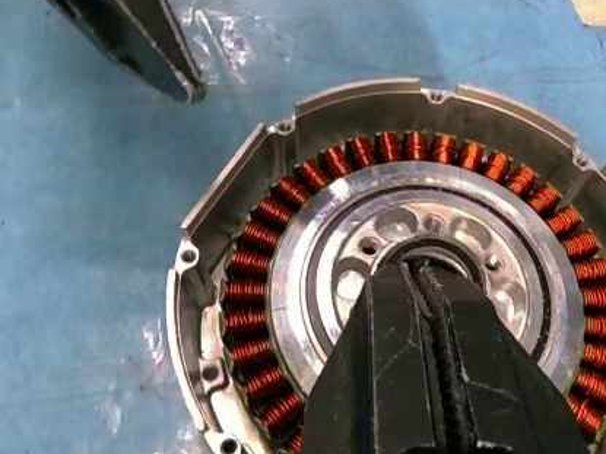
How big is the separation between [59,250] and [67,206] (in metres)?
0.01

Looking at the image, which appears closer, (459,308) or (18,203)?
(459,308)

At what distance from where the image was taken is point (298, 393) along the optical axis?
10.0cm

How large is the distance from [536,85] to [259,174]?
3.56 inches

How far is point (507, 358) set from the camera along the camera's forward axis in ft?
0.22

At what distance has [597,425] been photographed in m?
0.10

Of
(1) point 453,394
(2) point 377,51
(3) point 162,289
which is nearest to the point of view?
(1) point 453,394

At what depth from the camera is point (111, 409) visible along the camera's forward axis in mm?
115

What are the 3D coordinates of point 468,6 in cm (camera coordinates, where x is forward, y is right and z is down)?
(17.5, 5.1, -6.8)

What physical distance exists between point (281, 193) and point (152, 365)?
0.04m

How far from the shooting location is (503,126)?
124mm

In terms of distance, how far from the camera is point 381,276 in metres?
0.09

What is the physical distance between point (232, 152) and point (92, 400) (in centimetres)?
6.5

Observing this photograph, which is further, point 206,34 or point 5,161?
point 206,34

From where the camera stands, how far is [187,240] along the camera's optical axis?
110 millimetres

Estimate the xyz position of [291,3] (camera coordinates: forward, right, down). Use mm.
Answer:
(172, -3, -67)

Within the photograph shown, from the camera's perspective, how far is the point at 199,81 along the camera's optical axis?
97 mm

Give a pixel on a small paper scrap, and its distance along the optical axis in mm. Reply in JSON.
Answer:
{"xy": [599, 3], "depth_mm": 181}
